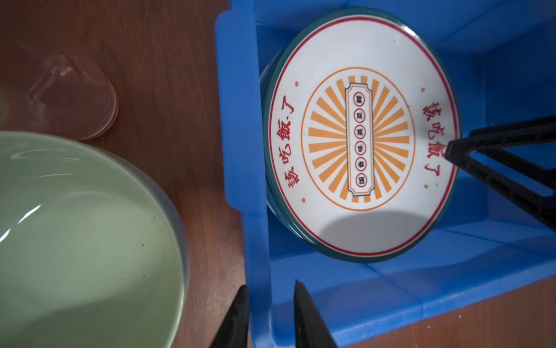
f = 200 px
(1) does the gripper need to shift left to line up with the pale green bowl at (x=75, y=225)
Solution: yes
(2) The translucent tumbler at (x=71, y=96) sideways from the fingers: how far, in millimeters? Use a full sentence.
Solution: To line the gripper up with the translucent tumbler at (x=71, y=96), it needs to move 160 mm left.
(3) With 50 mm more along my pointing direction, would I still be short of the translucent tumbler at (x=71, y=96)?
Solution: yes
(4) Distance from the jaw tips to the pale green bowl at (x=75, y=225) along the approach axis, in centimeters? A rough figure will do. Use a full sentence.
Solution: Along the gripper's pointing direction, the pale green bowl at (x=75, y=225) lies ahead of the fingertips by 7 cm.
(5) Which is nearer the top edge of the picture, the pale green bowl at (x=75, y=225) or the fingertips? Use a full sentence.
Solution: The pale green bowl at (x=75, y=225) is nearer the top of the picture than the fingertips.
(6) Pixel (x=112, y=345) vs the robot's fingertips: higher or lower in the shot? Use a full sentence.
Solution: Pixel (x=112, y=345) is lower in the shot.
